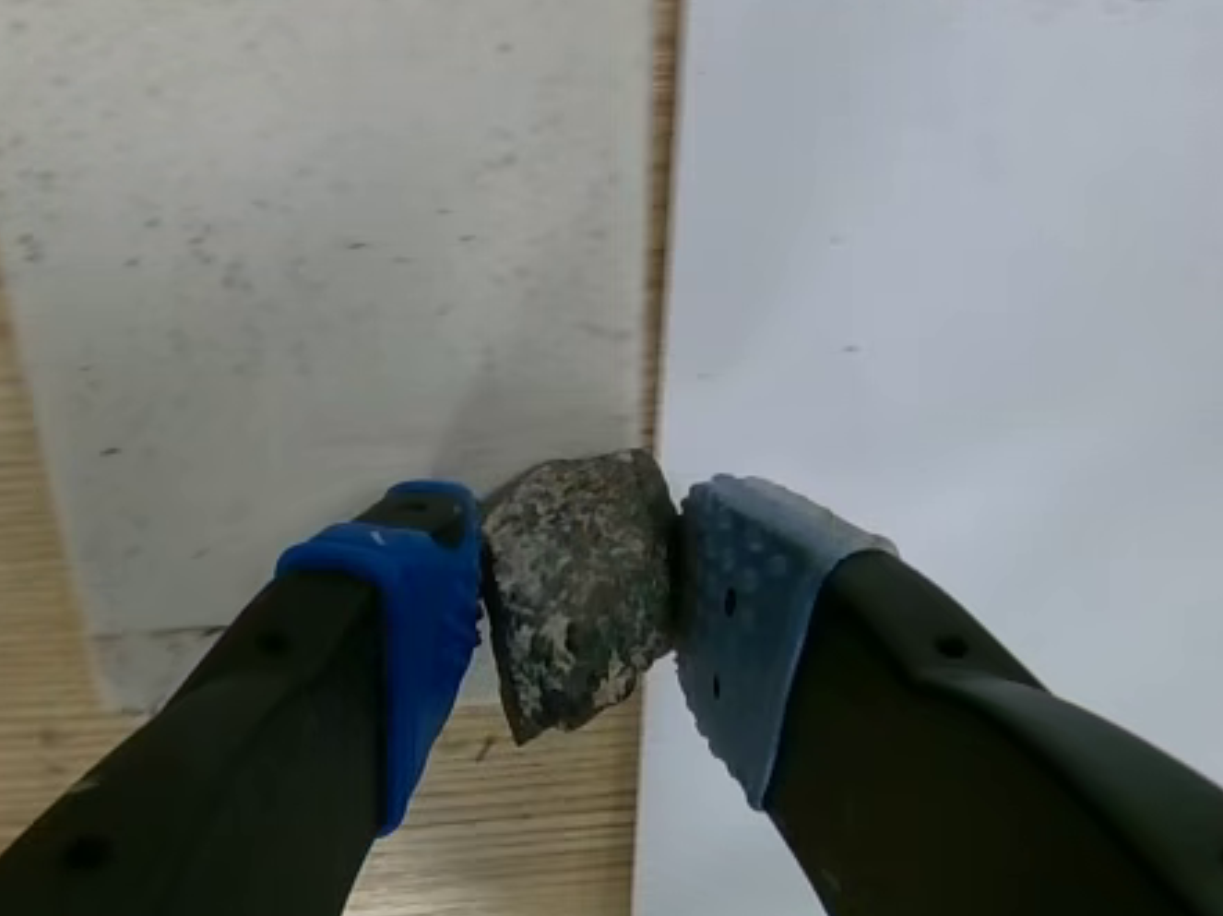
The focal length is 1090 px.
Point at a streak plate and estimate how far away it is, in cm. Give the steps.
Pixel: (311, 269)
Edge pixels: (6, 280), (643, 280)
Apparent size = 643 - 6 = 637 px
Actual size ≈ 5.9 cm
Distance from the camera = focal length * actual size / apparent size = 1090 * 5.9 / 637 = 10.1 cm
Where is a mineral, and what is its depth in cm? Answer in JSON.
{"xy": [571, 576], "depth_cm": 12.8}
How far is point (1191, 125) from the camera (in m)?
0.115
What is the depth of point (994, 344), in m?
0.125
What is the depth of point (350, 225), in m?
0.100
